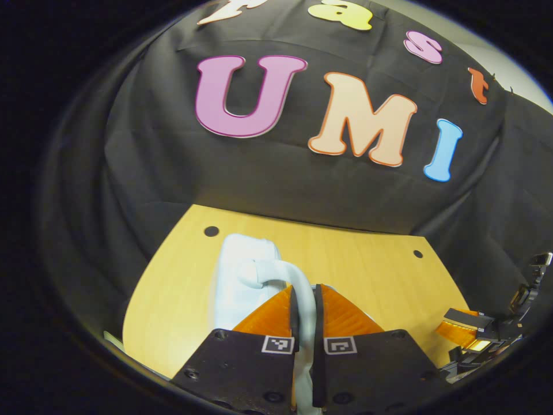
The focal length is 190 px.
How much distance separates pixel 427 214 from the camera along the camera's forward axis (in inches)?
26.53

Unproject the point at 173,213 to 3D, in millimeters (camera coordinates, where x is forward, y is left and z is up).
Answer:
(735, 467, -28)

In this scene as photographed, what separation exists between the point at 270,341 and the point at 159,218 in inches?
35.14

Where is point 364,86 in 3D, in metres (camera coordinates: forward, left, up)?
(0.381, -0.234, 0.406)

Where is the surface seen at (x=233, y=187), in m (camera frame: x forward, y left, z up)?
(0.646, 0.155, 0.082)

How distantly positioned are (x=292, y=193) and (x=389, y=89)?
0.529 meters

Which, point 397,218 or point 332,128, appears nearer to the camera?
point 332,128

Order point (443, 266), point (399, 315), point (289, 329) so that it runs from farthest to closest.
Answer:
1. point (443, 266)
2. point (399, 315)
3. point (289, 329)

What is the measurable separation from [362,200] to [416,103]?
18.45 inches

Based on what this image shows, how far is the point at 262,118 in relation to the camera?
1.548 feet

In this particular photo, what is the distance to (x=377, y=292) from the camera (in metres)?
0.454

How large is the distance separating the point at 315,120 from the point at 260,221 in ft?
1.476

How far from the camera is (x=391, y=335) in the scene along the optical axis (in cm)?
5.3

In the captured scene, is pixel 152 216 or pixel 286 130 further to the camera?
pixel 152 216

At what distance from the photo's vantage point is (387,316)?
1.217ft

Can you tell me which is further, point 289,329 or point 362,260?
point 362,260

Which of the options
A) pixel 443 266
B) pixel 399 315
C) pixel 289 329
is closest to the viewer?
pixel 289 329

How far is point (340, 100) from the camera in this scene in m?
0.418

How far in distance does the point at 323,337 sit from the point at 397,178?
0.686 metres

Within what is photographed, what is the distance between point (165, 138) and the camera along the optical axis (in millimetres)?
513

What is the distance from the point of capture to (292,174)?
59.8cm

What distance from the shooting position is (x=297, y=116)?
46.6 centimetres

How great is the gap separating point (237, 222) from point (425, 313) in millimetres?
777
